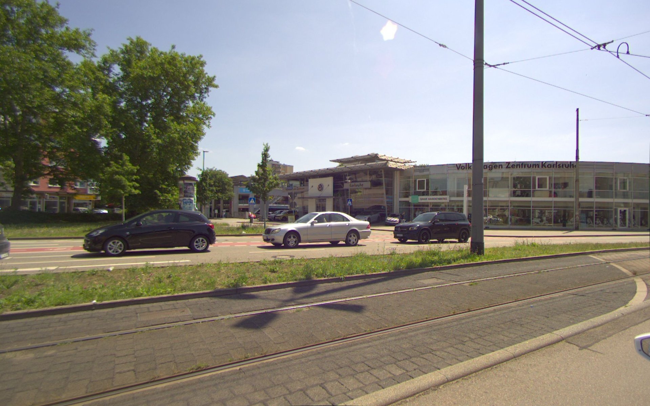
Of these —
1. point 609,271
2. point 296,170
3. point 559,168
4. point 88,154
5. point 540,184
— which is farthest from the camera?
point 296,170

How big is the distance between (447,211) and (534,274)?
39.6 metres

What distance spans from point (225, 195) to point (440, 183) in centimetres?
4918

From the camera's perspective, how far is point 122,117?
29.5 metres

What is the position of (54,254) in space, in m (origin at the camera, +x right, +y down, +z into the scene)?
(-8.39, 1.44, 10.24)

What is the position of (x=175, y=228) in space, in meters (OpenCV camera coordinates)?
(-5.14, 0.74, 11.24)

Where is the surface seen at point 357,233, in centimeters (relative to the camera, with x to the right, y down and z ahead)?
(139, 123, 1527)

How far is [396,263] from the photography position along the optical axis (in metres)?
8.04

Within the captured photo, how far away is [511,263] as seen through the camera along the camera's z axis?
366 inches

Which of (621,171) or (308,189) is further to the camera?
(308,189)

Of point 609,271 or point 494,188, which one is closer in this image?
point 609,271

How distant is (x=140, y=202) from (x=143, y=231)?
26591mm

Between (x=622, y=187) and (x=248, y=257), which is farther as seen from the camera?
(x=622, y=187)

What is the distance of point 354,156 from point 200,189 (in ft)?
90.5

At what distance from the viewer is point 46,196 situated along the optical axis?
49.5 m

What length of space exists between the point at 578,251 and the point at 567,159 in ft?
99.1

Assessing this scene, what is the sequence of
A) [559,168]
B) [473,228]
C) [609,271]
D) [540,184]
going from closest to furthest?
[609,271], [473,228], [559,168], [540,184]

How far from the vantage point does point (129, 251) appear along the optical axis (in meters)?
10.9

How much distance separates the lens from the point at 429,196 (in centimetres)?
4113

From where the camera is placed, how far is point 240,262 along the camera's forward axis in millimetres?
8300

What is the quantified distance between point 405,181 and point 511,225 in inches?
549

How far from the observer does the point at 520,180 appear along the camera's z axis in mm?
42557

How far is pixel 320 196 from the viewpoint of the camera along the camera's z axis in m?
50.4
